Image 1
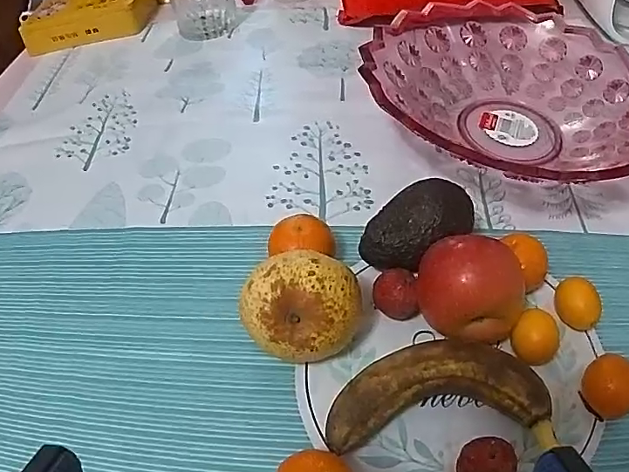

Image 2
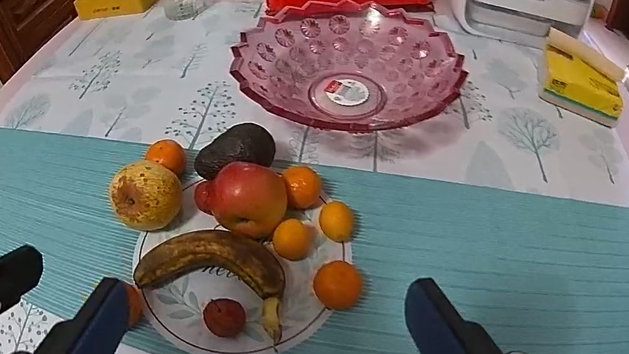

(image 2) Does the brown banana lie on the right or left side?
left
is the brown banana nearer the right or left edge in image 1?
right
